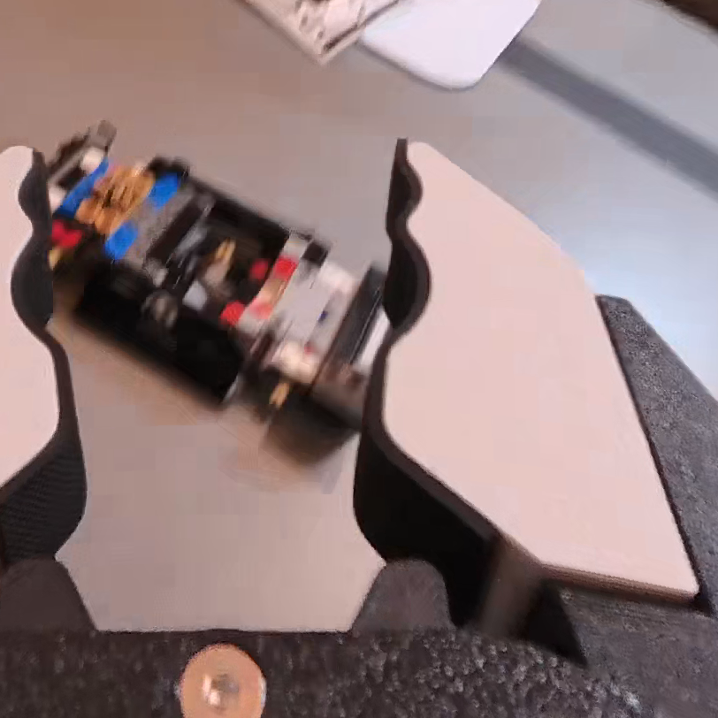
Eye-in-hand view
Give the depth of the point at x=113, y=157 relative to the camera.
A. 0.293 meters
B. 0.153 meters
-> A
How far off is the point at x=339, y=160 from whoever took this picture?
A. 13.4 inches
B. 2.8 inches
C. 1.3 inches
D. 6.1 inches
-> A
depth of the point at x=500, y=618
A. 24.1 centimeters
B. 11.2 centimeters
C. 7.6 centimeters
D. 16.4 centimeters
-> C
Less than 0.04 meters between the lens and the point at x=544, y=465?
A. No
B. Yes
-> A
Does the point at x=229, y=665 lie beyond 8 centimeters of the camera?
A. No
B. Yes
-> A
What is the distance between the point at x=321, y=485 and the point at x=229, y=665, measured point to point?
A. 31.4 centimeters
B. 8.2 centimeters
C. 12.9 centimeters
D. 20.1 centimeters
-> D
